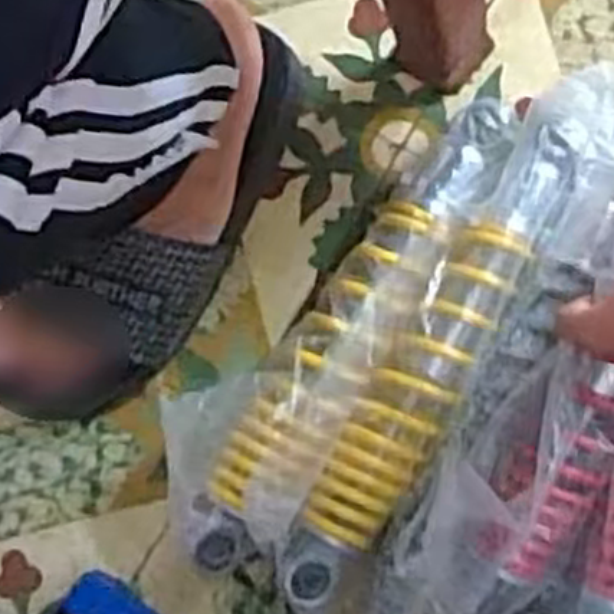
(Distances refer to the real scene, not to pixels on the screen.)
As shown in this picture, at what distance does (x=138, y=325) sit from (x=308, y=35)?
0.707ft

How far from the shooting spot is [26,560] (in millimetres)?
667

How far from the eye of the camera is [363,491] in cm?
61.5

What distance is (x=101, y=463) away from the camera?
675 mm

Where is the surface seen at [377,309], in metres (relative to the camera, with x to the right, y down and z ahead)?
(0.039, 0.002, 0.622)

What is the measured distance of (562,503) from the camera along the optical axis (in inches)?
21.66

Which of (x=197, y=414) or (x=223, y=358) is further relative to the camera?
(x=223, y=358)

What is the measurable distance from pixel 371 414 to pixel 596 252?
0.156 metres

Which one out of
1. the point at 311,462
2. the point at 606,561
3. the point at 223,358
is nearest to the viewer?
the point at 606,561

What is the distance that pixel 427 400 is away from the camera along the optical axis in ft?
2.027

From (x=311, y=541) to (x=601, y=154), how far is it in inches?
10.59

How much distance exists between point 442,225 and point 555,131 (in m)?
0.082

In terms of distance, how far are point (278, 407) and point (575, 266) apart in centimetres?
18.4

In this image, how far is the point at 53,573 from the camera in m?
0.664

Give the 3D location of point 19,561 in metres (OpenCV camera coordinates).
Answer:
(-0.163, 0.145, 0.668)

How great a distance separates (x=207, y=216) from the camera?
65.7 cm

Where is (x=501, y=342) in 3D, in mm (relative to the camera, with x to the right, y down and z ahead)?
(108, 20, 618)

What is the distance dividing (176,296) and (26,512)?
153 millimetres

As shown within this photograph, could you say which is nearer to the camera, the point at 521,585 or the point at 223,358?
the point at 521,585

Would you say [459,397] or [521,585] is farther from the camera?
[459,397]

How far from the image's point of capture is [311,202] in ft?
2.266

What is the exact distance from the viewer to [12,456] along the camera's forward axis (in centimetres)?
68.0

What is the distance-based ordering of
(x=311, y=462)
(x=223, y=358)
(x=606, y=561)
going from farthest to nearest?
(x=223, y=358) > (x=311, y=462) > (x=606, y=561)
